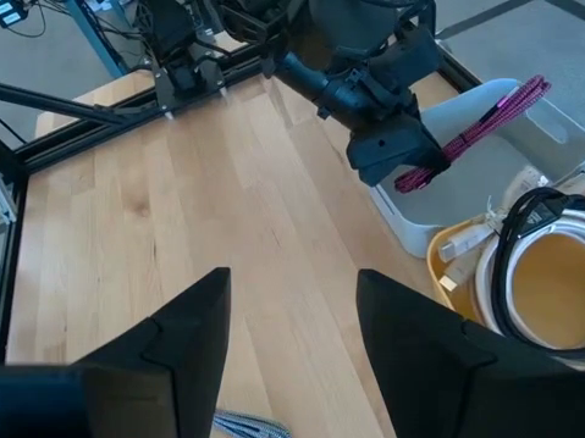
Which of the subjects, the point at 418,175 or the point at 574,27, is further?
the point at 574,27

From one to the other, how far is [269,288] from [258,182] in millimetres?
167

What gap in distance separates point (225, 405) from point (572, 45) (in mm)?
2015

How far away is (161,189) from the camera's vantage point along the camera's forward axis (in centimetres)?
60.1

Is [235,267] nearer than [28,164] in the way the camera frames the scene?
Yes

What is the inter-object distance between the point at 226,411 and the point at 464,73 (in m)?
0.53

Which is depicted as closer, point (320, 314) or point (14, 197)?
point (320, 314)

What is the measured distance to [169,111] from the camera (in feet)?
2.26

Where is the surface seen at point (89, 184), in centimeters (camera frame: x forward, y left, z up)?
(64.8, 34.6, 5.8)

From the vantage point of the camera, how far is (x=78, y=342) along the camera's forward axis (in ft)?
1.57

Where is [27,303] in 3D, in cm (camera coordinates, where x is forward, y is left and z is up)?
(53.4, 37.8, -12.0)

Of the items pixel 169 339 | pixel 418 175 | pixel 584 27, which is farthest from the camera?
pixel 584 27

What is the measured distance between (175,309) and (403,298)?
1.89 inches

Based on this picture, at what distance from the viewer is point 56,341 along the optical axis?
48.8 cm

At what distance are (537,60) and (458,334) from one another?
2032 millimetres

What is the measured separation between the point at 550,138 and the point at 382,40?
0.26 meters

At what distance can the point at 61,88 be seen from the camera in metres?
2.36

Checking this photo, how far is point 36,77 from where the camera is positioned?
252.7 centimetres

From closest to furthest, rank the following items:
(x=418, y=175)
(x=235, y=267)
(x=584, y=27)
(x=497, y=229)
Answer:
(x=497, y=229)
(x=418, y=175)
(x=235, y=267)
(x=584, y=27)

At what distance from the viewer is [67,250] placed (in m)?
0.57

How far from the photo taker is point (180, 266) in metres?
0.51

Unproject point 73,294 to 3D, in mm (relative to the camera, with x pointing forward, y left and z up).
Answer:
(524, 303, -105)

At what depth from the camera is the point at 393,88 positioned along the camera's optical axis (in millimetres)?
363
